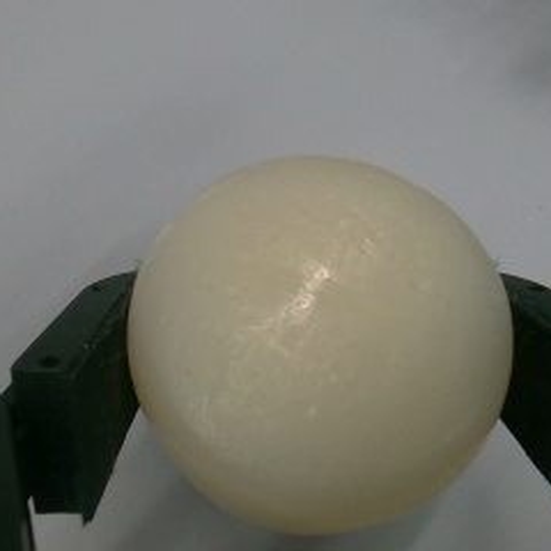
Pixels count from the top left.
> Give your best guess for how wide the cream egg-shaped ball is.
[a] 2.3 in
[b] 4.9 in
a
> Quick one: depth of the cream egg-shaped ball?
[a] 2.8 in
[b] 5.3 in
a
